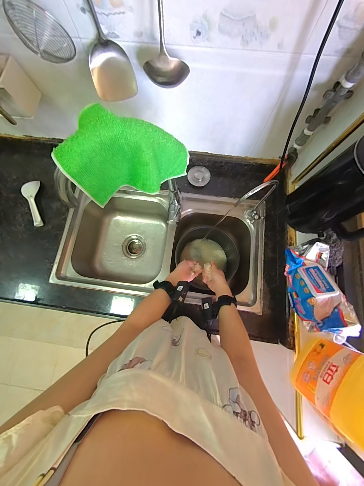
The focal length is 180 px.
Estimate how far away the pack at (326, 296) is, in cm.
48.9
